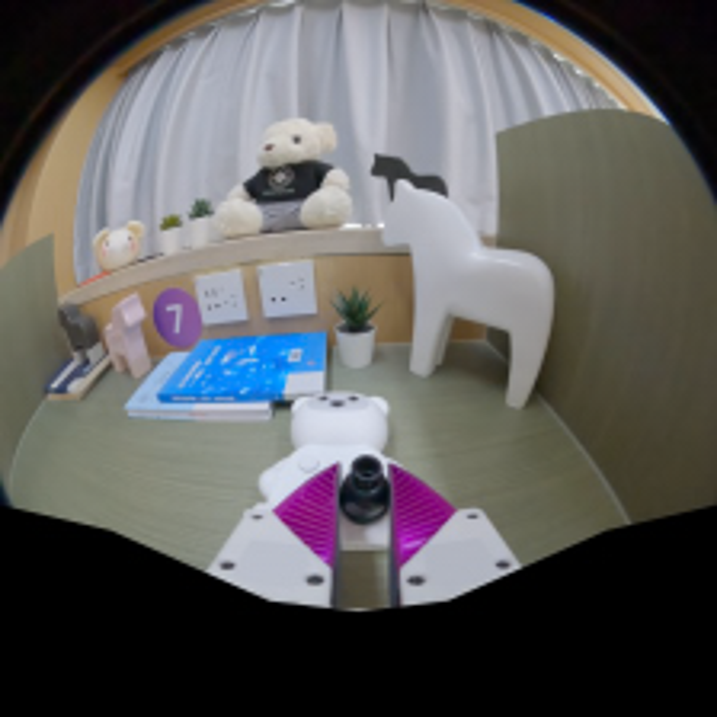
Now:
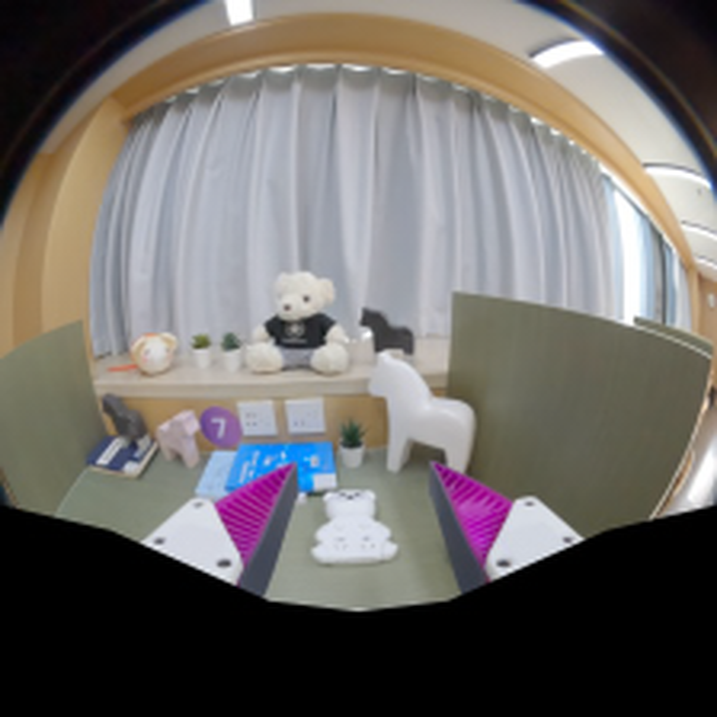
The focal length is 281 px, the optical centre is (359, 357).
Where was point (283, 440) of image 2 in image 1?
[256, 328]
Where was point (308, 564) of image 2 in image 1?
hidden
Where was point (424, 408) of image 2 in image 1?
[471, 256]
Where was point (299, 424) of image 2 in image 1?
[278, 300]
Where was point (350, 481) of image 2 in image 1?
[347, 385]
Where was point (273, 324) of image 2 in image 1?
[255, 182]
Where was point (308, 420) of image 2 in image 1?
[292, 295]
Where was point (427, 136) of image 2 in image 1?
[445, 39]
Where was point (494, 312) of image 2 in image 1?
[559, 132]
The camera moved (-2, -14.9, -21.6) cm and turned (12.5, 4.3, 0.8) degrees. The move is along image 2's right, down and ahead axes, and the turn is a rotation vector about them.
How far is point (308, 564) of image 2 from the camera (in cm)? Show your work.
In image 1: hidden, so can't triangulate
Depth by eye ≈ 35.3 cm
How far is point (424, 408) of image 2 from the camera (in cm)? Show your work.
In image 1: (471, 256)
Lens distortion: too large to triangulate
Depth by eye ≈ 52.8 cm
